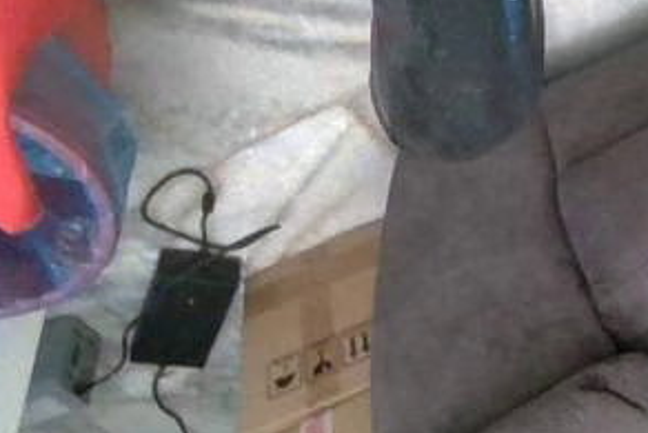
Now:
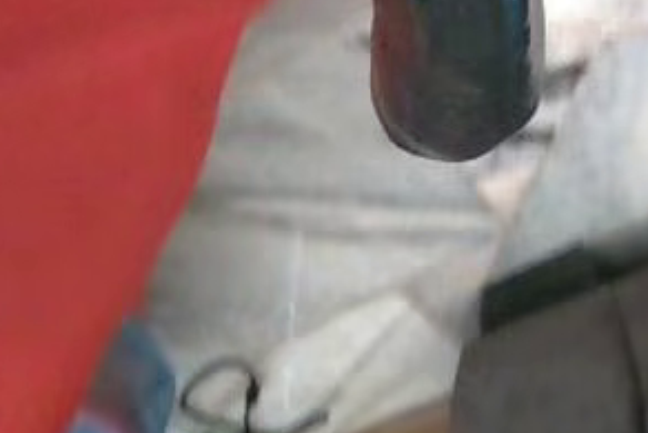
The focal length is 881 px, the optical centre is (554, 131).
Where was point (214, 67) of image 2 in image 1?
out of view
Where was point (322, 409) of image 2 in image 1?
[274, 223]
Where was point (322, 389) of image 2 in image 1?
[274, 204]
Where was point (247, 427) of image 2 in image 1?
[204, 235]
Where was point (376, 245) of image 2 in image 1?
[321, 55]
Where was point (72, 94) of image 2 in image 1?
out of view
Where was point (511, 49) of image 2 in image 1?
on the gripper
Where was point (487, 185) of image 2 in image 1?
hidden
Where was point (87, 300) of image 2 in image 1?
out of view
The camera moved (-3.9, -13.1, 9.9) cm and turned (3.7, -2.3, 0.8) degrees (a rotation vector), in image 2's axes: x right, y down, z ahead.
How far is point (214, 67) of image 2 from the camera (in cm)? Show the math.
Same point in image 1: out of view, so can't triangulate
Estimated depth ≈ 42.7 cm
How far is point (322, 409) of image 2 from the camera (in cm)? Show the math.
Same point in image 1: (274, 223)
Lens distortion: small
Corrected for the turn = (274, 223) rotated by (-3.7, 2.3, -0.8) degrees = (312, 283)
Parallax in y = 283 - 409 = -126 px
Pixels from centre = 283 - 131 = 152 px
Depth = (focal length · move down - pixels from centre · move ahead) / parallax = (881 · (-13.1) - 152 · 9.9) / (-126) = (-11541.1 - 1504.8) / (-126) = -13045.9 / (-126) = 103.5 cm
